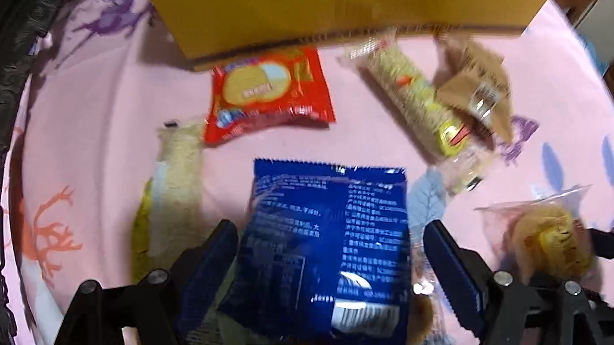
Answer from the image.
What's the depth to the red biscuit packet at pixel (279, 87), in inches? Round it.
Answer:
Around 7 inches.
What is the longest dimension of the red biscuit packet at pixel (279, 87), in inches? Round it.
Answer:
About 3 inches.
